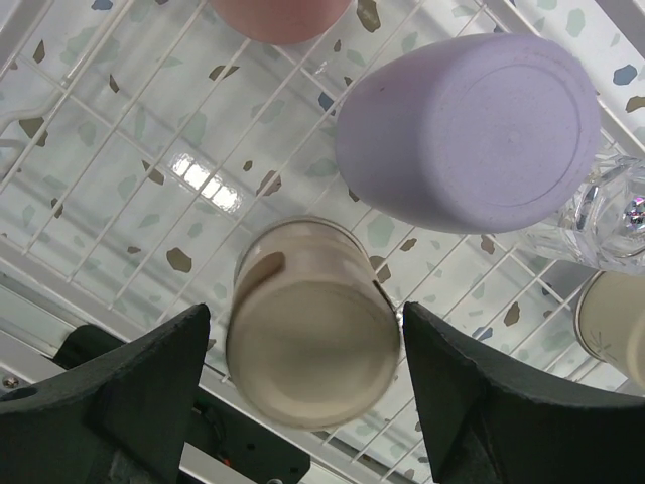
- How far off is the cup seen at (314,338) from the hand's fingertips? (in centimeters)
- The gap is 1.2 centimetres.
